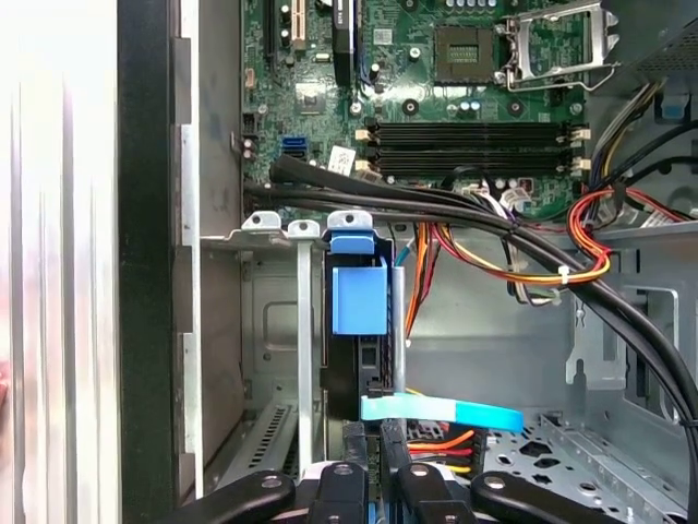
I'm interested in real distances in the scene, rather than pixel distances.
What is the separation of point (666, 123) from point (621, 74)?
6.4 centimetres

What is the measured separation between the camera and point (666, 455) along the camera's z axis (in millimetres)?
232

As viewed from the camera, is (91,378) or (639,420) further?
(91,378)

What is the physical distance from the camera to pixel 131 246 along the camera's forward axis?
0.151m

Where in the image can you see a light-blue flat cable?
[442,413]

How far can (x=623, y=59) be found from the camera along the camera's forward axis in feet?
0.902

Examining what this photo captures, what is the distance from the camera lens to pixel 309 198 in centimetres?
24.3

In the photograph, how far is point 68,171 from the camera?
32.5cm

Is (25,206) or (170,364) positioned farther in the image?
(25,206)

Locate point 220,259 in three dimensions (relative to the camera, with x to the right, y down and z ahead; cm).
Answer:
(-7.9, -0.5, 26.6)

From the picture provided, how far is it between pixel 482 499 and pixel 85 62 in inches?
15.13

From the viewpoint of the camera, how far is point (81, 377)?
325 mm

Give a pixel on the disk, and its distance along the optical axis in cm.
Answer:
(359, 329), 16.7 cm

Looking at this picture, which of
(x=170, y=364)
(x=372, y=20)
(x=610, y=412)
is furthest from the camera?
(x=372, y=20)

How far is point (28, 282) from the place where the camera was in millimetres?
325

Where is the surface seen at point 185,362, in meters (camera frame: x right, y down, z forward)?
(-0.060, 0.035, 0.158)

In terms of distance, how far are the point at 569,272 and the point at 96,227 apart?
1.067 ft

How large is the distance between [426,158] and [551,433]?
0.207 meters

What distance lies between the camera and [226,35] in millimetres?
273
